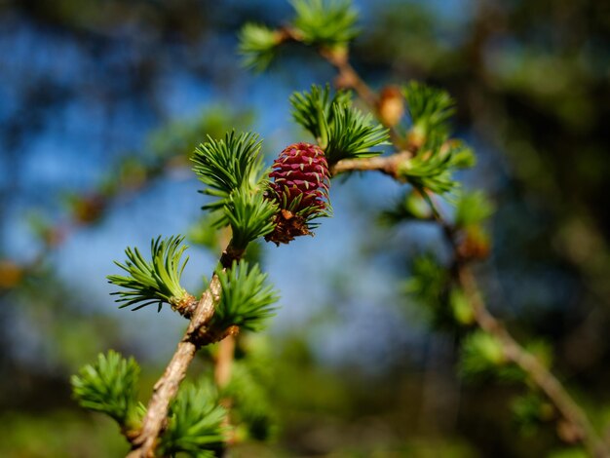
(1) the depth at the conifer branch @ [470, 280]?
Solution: About 8.6in.
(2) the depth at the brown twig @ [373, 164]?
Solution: About 6.3in.
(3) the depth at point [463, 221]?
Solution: About 8.5in.
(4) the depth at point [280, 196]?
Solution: About 5.7in.
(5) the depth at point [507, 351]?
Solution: About 8.9in.
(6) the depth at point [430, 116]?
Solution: About 7.3in.
